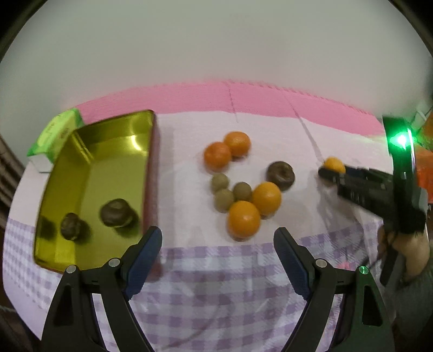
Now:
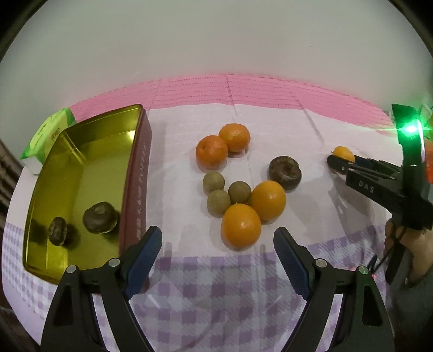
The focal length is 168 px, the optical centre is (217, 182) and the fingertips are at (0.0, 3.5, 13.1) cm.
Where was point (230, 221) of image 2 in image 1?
[234, 215]
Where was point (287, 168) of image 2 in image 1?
[283, 172]
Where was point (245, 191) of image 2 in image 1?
[247, 190]
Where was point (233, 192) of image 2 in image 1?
[236, 191]
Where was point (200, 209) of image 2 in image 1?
[208, 206]
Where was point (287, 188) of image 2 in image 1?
[283, 188]
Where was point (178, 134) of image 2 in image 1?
[185, 138]
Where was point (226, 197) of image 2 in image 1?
[230, 196]
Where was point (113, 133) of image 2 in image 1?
[123, 136]
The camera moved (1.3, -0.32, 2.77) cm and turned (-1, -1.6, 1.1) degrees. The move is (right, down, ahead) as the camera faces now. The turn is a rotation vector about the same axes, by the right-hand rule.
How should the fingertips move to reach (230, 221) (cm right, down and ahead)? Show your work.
Same point in image 1: (234, 215)
Lens distortion: small
Without the rotation = (234, 215) rotated by (1, 1.6, -1.1) degrees = (239, 212)
Disparity in x = 239 − 230 = 9 px, too small to triangulate
Depth ≈ 15.2 cm
Right of the camera = (x − centre x) × depth / focal length = (230 − 217) × 15.2 / 168 = 1.2 cm
Down from the camera = (y − centre y) × depth / focal length = (221 − 182) × 15.2 / 168 = 3.5 cm
From the fingertips = (right, down, depth) − fingertips = (1.2, 3.5, 15.2) − (0.0, 3.5, 13.1) = (1.2, 0.0, 2.1) cm
Would the fingertips close on that exact spot? no
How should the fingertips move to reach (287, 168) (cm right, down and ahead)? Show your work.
Same point in image 1: (283, 172)
Lens distortion: small
Without the rotation = (283, 172) rotated by (1, 1.6, -1.1) degrees = (288, 168)
Disparity in x = 288 − 287 = 1 px, too small to triangulate
Depth ≈ 19.0 cm
Right of the camera ≈ 8.5 cm
Down from the camera ≈ -1.7 cm
From the fingertips = (right, down, depth) − fingertips = (8.5, -1.7, 19.0) − (0.0, 3.5, 13.1) = (8.5, -5.2, 5.9) cm
Would the fingertips close on that exact spot? no
